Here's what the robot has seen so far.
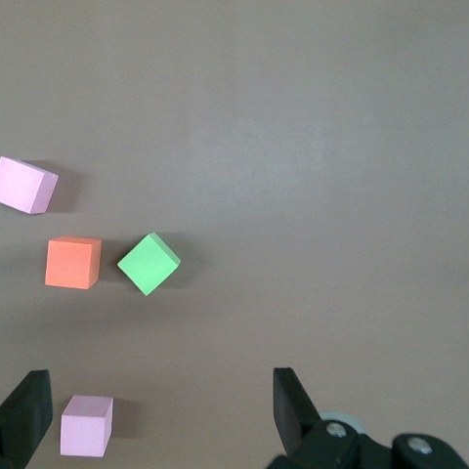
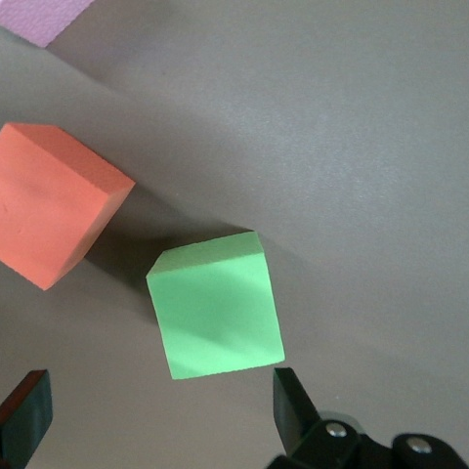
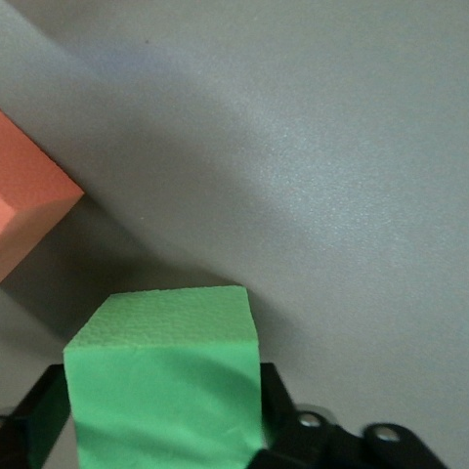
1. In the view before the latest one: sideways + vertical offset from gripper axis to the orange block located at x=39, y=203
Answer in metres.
left: 0.060; up: 0.073
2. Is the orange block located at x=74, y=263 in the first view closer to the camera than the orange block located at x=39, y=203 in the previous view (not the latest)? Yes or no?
No.
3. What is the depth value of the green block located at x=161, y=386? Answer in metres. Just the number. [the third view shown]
0.114
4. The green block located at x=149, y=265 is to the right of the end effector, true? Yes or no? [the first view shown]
No.
